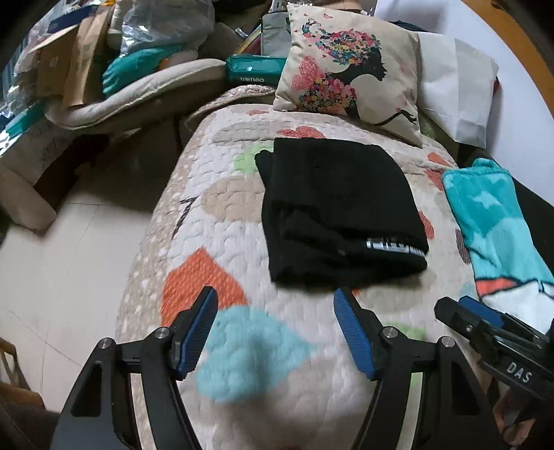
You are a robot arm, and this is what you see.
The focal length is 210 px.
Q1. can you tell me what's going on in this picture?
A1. a folded black garment is lying on a pale cover with colourful patches, with two dark gripper fingers reaching in from the bottom. behind it there's a cushion, some bags and a cluttered padded seat. a person's hand is holding some black gear at the right edge.

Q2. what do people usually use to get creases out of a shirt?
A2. an iron or a steamer

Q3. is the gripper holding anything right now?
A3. no, its fingers are open and empty

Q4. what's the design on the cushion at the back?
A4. flowers and a dark bird-like shape

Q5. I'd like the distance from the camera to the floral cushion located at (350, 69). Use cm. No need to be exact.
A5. 35 cm.

